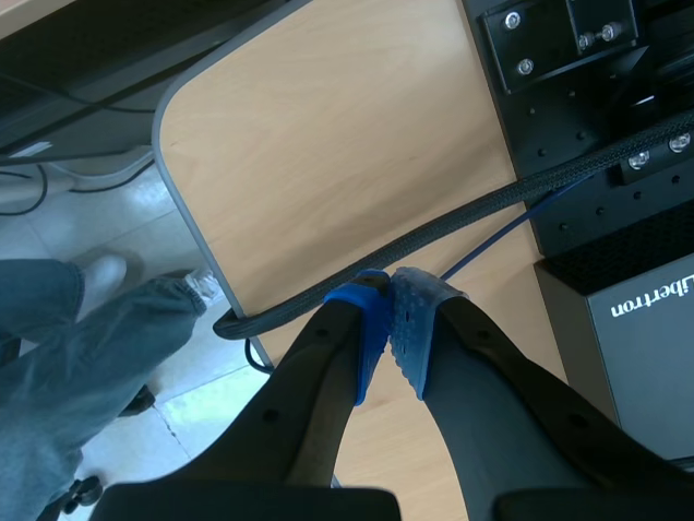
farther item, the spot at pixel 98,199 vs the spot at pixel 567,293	the spot at pixel 98,199
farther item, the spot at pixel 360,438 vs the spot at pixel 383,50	the spot at pixel 360,438
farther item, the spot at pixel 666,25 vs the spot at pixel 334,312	the spot at pixel 666,25
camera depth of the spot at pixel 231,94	29.9 cm
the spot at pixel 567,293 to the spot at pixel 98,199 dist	109.1 cm
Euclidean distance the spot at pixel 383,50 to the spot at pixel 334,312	24.9 cm
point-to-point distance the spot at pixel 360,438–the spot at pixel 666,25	35.2 cm
